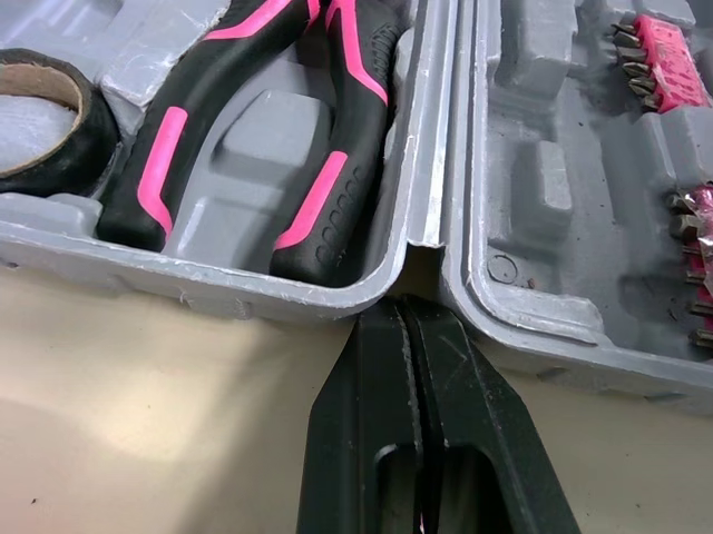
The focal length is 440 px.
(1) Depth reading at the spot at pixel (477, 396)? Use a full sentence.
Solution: Along the camera's viewing axis, the spot at pixel (477, 396) is 6.2cm out.
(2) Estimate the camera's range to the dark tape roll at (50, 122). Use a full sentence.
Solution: Measured from the camera, the dark tape roll at (50, 122) is 9.6cm away.
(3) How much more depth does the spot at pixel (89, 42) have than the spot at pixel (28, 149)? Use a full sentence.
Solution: The difference in camera distance, the spot at pixel (89, 42) minus the spot at pixel (28, 149), is 2.2cm.
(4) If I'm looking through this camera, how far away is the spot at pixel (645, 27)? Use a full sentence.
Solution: The estimated depth of the spot at pixel (645, 27) from the camera is 14.3cm.
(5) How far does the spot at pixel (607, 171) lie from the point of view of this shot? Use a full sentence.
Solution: In camera coordinates, the spot at pixel (607, 171) has a depth of 12.3cm.
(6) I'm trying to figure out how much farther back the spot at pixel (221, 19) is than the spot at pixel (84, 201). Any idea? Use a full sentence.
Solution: Behind the spot at pixel (84, 201), at a greater camera distance, sits the spot at pixel (221, 19), by 3.2cm.
